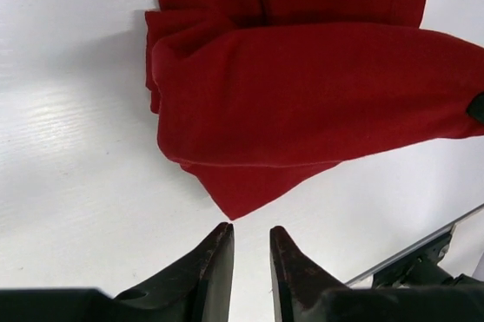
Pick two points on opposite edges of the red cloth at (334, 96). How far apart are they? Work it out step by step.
Actual span ≈ 19.0 cm
Edge pixels: (152, 96), (474, 96)
Apparent span = 474 − 152 = 322 px
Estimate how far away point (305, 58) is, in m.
0.18
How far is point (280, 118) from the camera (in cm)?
17.8
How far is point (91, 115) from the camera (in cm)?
20.5
